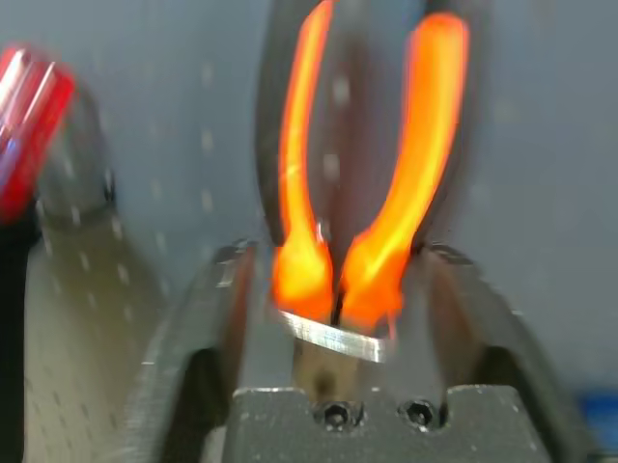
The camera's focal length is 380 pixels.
Prompt: What's the additional depth of point [126, 297] compared with point [438, 143]?
Response: 9.6 cm

Prompt: In this picture, how far from the camera is point [347, 104]?
Response: 12.9 cm

Prompt: From the camera, how far is point [122, 302]?
Response: 20.6 cm

Prompt: Which of point [154, 114] and point [34, 340] is at the front, depth-wise?
Response: point [154, 114]

Prompt: For this image, determine the depth of point [546, 163].
Response: 11.5 cm

Prompt: Measure the straight-line distance from point [126, 297] to point [347, 104].
Response: 15.3 cm

